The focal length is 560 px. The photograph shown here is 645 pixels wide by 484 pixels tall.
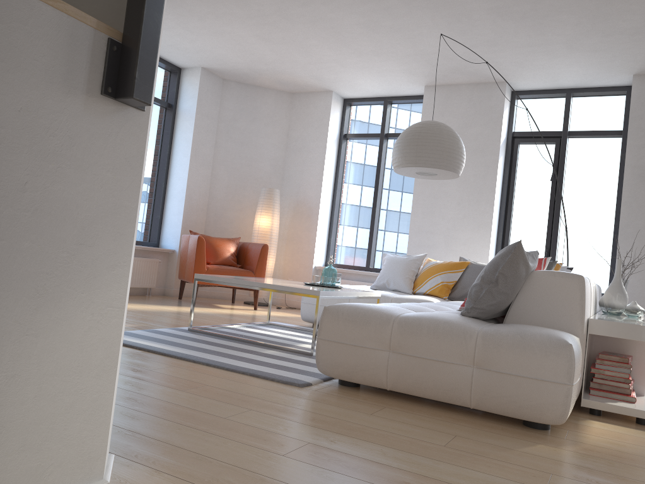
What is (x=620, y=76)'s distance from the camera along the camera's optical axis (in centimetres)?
602

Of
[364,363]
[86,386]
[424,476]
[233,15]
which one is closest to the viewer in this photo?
[86,386]

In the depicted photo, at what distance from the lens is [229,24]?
584 cm

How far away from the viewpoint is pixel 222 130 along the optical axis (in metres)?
7.66

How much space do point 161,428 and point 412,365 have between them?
49.2 inches

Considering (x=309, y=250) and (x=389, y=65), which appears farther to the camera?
(x=309, y=250)

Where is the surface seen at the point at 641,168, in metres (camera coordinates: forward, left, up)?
(5.83, -3.33, 0.76)

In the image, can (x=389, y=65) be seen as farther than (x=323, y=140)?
No

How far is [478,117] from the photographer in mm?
6677

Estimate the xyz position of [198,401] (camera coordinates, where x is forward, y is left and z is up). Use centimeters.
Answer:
(233, 51, -66)

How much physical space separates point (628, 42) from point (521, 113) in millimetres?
1757

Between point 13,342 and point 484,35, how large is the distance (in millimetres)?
5348

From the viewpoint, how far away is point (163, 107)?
7.38m

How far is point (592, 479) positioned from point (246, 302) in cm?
576

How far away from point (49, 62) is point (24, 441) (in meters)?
0.71

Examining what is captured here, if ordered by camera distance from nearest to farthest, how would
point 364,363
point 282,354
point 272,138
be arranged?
point 364,363
point 282,354
point 272,138

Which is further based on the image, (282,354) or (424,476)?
(282,354)

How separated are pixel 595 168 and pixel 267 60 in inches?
160

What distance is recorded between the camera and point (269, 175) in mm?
7850

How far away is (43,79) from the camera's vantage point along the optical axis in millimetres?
1027

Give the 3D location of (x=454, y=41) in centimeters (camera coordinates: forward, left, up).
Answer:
(563, -133, 201)

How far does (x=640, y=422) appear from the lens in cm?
283

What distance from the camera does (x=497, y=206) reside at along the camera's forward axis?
6.68 m
